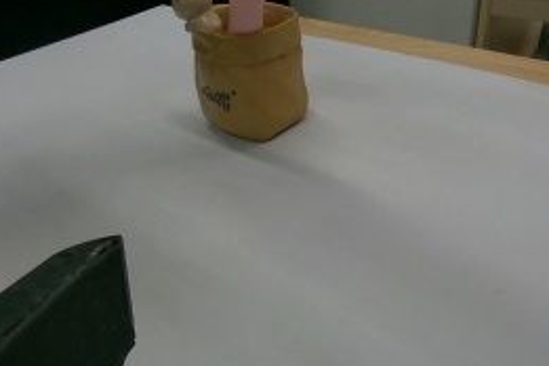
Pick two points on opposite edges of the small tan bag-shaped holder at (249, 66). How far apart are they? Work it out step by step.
True size ≈ 7.6 cm
Edge pixels: (195, 77), (302, 68)
Apparent size = √((302 − 195)² + (77 − 68)²) = 107 px
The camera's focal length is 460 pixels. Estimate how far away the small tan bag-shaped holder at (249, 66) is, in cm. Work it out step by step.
Depth = focal length × true size ÷ apparent size = 460 × 7.6 ÷ 107 = 32.7 cm
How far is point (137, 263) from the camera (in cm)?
24.7
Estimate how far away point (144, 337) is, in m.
0.209
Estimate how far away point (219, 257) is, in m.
0.245
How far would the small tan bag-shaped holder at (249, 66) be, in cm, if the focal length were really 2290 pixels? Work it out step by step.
Depth = focal length × true size ÷ apparent size = 2290 × 7.6 ÷ 107 = 162.7 cm
